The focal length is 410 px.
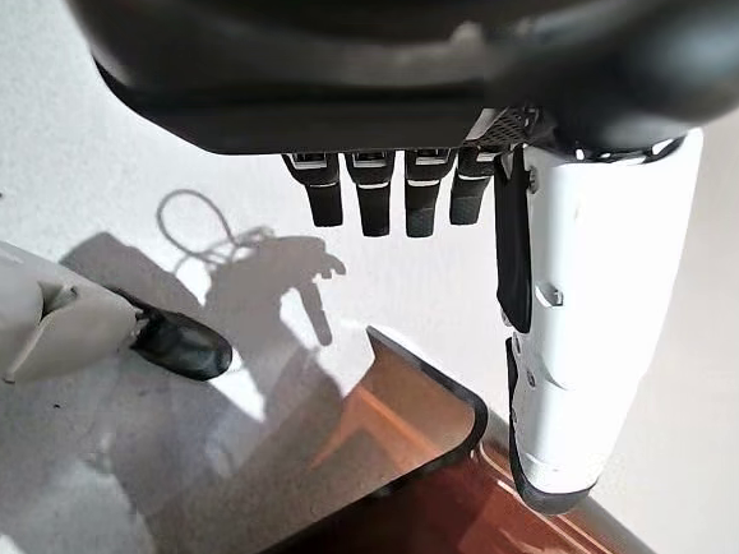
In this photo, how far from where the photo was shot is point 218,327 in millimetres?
536

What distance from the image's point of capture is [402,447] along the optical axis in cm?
59.9

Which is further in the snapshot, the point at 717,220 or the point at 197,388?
the point at 717,220

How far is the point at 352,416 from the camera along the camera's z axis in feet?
1.904

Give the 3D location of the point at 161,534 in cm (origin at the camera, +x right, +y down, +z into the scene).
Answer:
(-23.7, 29.3, 49.4)

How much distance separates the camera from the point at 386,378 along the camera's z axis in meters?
0.602

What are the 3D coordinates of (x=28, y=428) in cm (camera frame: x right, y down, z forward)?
(-36.4, 16.2, 46.6)

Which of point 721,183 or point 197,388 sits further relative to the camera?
point 721,183

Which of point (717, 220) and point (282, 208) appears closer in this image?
point (282, 208)

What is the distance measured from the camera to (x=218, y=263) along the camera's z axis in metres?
0.544

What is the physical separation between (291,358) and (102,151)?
13.57 inches

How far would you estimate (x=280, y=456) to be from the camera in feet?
1.785

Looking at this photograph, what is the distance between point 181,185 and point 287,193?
0.132 meters

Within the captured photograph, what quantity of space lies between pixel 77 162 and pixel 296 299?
1.002 feet

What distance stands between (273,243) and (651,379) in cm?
75.1

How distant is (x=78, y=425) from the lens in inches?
18.91

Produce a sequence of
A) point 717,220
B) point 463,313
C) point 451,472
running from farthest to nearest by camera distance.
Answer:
point 717,220 > point 463,313 > point 451,472

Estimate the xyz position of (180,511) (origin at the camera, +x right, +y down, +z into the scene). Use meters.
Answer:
(-0.219, 0.273, 0.502)

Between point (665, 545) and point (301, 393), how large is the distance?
2.437 feet

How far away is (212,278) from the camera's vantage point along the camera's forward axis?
0.540 meters

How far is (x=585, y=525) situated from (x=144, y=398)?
0.467 meters

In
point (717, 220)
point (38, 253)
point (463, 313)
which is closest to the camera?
point (38, 253)

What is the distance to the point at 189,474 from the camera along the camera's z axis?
509mm
